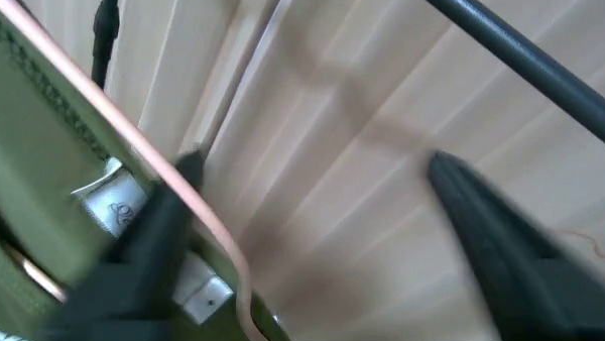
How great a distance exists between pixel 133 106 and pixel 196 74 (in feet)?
0.826

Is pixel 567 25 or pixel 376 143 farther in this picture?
pixel 376 143

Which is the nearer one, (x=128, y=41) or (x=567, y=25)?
(x=567, y=25)

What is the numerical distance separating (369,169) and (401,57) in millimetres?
210

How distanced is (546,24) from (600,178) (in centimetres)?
22.8

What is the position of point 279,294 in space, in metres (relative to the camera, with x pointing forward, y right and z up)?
(0.956, -0.065, -0.364)

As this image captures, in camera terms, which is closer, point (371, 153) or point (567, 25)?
point (567, 25)

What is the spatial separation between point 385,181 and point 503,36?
0.386 metres

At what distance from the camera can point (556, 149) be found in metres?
0.455

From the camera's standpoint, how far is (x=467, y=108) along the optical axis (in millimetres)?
477

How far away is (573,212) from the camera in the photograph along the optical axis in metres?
0.492

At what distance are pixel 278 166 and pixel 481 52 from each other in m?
0.420

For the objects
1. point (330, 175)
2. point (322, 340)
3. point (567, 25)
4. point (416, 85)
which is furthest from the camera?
point (322, 340)

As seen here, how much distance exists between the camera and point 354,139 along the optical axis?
0.590 metres

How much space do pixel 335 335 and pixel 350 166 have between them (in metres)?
0.576

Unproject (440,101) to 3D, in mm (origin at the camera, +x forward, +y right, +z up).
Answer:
(489, 206, 103)

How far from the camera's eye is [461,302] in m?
0.678

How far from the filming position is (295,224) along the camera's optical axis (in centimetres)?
77.5

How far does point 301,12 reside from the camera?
50.6 cm

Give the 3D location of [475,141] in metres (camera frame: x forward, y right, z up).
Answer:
(0.497, 0.263, 0.043)

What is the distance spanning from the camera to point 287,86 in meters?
0.591

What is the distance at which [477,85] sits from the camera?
0.455 m

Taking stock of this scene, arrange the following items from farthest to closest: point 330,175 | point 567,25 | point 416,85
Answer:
point 330,175, point 416,85, point 567,25
